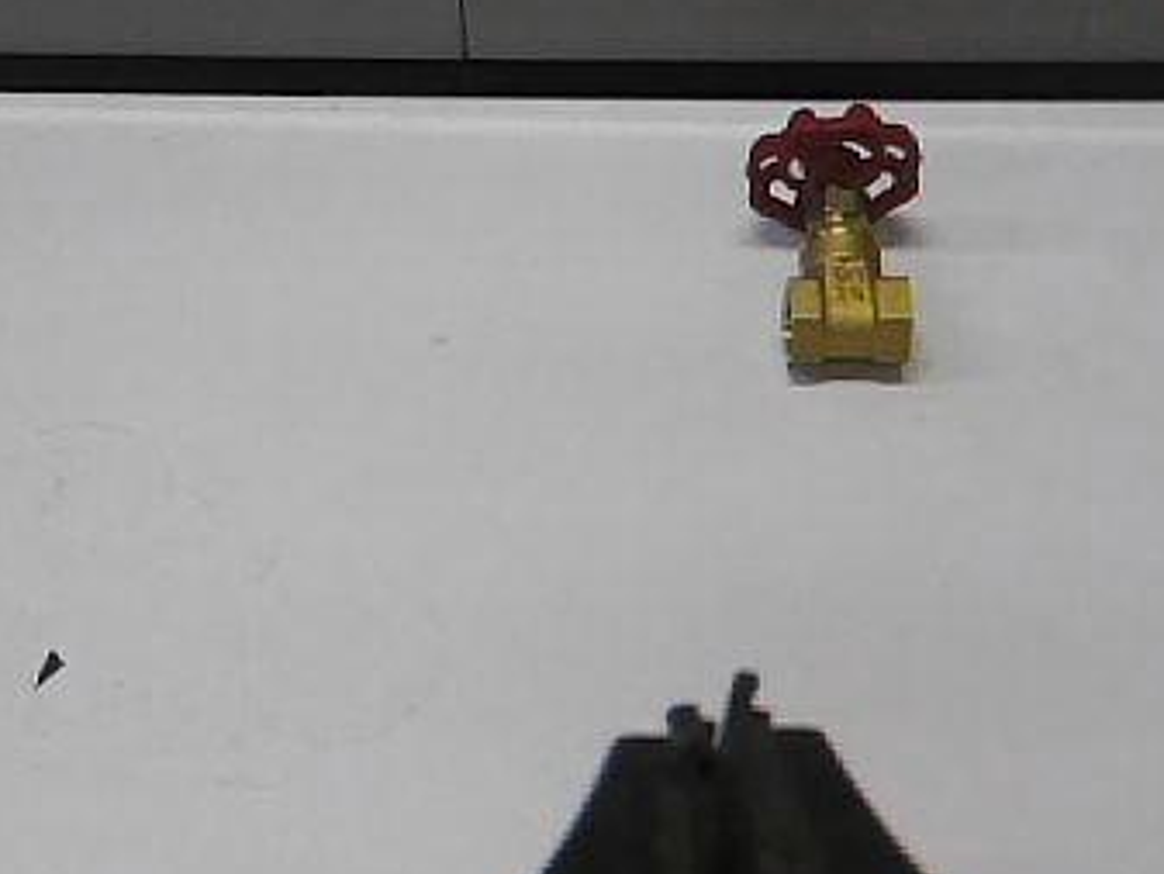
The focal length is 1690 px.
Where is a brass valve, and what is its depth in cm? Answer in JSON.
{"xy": [830, 177], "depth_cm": 49.2}
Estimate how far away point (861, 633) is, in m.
0.413
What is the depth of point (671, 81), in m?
0.564
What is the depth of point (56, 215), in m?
0.512
